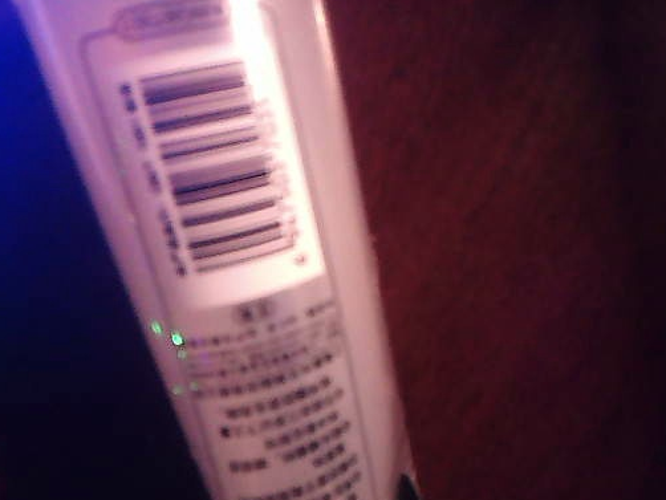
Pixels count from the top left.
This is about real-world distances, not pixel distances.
Between the spot at pixel x=515, y=346 and the spot at pixel x=624, y=61, the distance is 63 millimeters.
The z-distance from the camera to the spot at pixel x=397, y=165 is 120 millimeters.
The direct distance between the spot at pixel x=511, y=336 and the spot at pixel x=361, y=342 works out to 60 millimeters.
Of the spot at pixel x=624, y=61 and the spot at pixel x=361, y=342, the one with the larger depth is the spot at pixel x=624, y=61.
In camera coordinates, the spot at pixel x=511, y=336 has a depth of 131 millimeters.
The 3D distance between the spot at pixel x=596, y=325 and the spot at pixel x=372, y=106 comes to 70 millimeters.
The distance from the camera to the spot at pixel x=372, y=106 is 117 millimeters.
The depth of the spot at pixel x=515, y=346 is 132 millimeters.
